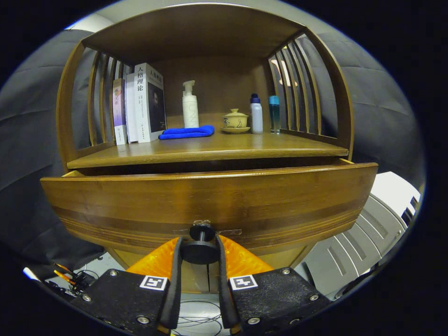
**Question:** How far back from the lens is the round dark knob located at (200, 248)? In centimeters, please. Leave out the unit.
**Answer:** 10.6

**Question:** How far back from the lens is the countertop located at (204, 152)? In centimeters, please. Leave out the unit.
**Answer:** 19.9

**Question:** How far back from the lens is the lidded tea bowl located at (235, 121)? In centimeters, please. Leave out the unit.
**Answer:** 41.5

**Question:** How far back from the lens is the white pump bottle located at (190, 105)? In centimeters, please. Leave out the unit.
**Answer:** 39.7

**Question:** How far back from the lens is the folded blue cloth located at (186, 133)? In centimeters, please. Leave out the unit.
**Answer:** 37.4

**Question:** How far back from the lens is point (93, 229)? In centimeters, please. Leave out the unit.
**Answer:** 13.8

